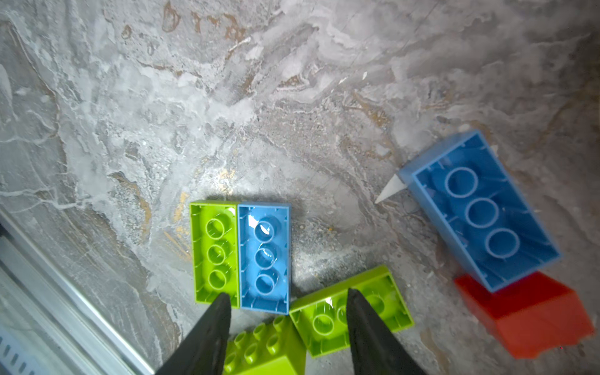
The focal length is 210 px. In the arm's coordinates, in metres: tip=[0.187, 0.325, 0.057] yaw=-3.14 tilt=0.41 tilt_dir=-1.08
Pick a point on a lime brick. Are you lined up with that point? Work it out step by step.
Lime brick: at (214, 253)
Where the gripper would land: (297, 258)
Offset right in the picture: about -0.054 m
Offset up in the picture: about 0.003 m
Picture right, in the arm's axes = (cos(yaw), sin(yaw)) = (cos(-3.14), sin(-3.14)) = (-1.000, -0.002)
Picture up, in the arm's axes = (-sin(yaw), cos(yaw)) = (0.002, -1.000)
Move = offset right * picture right + offset up * picture up = -0.054 * (-1.000, -0.002) + 0.003 * (0.002, -1.000) = (0.054, -0.003) m
Target = tip + move = (0.187, 0.325) + (0.054, -0.003) = (0.241, 0.322) m
Length of the move = sqrt(0.054^2 + (-0.003)^2) = 0.054 m
Lined up (within 0.02 m)? 0.054 >= 0.02, so no
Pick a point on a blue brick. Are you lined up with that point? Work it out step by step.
Blue brick: at (263, 256)
Where the gripper would land: (297, 258)
Offset right in the picture: about -0.021 m
Offset up in the picture: about 0.003 m
Picture right, in the arm's axes = (cos(yaw), sin(yaw)) = (cos(-3.14), sin(-3.14)) = (-1.000, -0.002)
Picture up, in the arm's axes = (-sin(yaw), cos(yaw)) = (0.002, -1.000)
Move = offset right * picture right + offset up * picture up = -0.021 * (-1.000, -0.002) + 0.003 * (0.002, -1.000) = (0.021, -0.003) m
Target = tip + move = (0.187, 0.325) + (0.021, -0.003) = (0.208, 0.322) m
Length of the move = sqrt(0.021^2 + (-0.003)^2) = 0.021 m
Lined up (within 0.02 m)? 0.021 >= 0.02, so no
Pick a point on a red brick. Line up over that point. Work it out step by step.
Red brick: at (526, 315)
Where the gripper would land: (297, 258)
Offset right in the picture: about 0.103 m
Offset up in the picture: about -0.001 m
Picture right, in the arm's axes = (cos(yaw), sin(yaw)) = (cos(-3.14), sin(-3.14)) = (-1.000, -0.002)
Picture up, in the arm's axes = (-sin(yaw), cos(yaw)) = (0.002, -1.000)
Move = offset right * picture right + offset up * picture up = 0.103 * (-1.000, -0.002) + (-0.001) * (0.002, -1.000) = (-0.103, 0.001) m
Target = tip + move = (0.187, 0.325) + (-0.103, 0.001) = (0.084, 0.326) m
Length of the move = sqrt((-0.103)^2 + 0.001^2) = 0.103 m
Lined up to begin with (within 0.02 m)? 0.103 >= 0.02, so no
